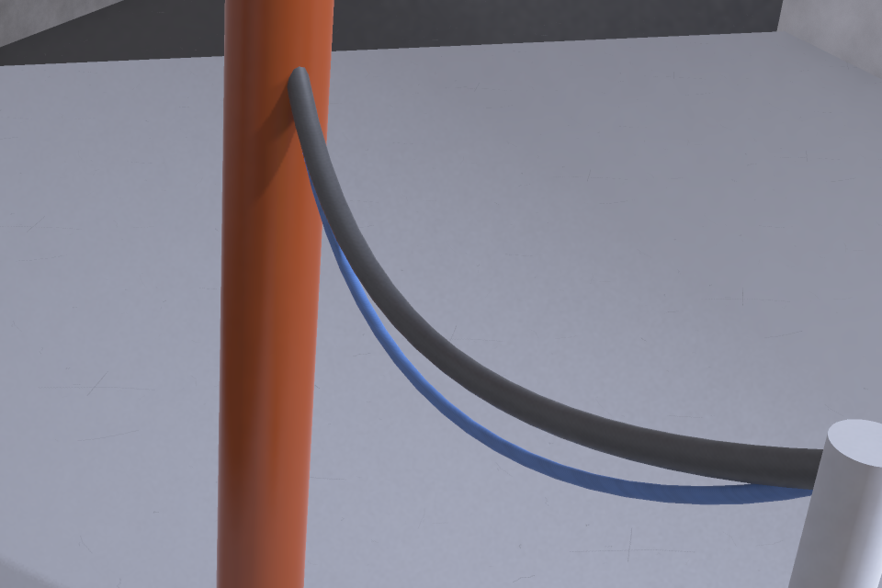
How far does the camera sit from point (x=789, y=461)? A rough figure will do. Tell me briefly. Roughly 21 cm from the viewpoint.
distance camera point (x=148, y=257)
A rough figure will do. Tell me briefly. Estimated at 78 cm.
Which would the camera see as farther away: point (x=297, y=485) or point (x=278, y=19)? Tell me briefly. Point (x=297, y=485), by depth.
